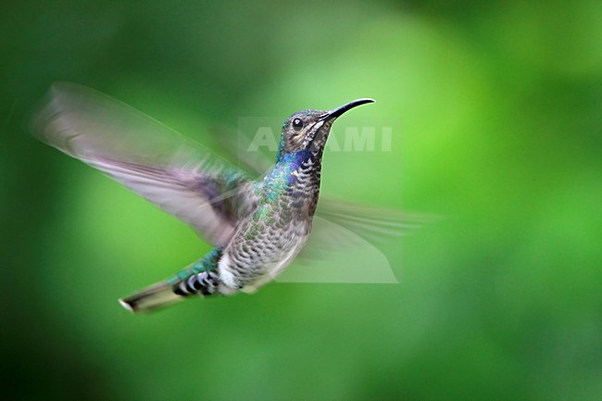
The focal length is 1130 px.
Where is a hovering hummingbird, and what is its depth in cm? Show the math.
Pixel: (199, 188)
Edge pixels: (35, 119), (307, 235)
Size in the image = √((307 - 35)² + (235 - 119)²) = 296 px
Real size ≈ 9.5 cm
Depth = focal length · real size / size in the image = 1130 · 9.5 / 296 = 36.3 cm
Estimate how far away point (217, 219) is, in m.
0.376
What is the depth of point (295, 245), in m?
0.360
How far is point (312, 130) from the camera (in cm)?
34.9
